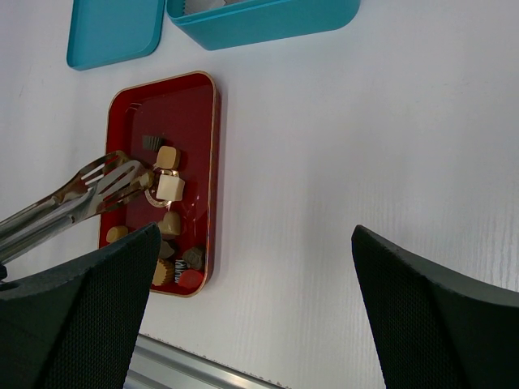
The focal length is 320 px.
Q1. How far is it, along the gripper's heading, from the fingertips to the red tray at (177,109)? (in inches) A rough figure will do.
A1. About 9 in

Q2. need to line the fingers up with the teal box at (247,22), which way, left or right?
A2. Left

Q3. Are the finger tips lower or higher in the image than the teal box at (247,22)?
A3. Lower

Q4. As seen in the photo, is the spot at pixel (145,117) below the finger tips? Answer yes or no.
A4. No

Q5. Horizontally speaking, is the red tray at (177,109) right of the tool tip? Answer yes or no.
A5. No

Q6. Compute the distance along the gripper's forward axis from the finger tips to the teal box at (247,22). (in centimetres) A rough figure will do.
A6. About 23 cm

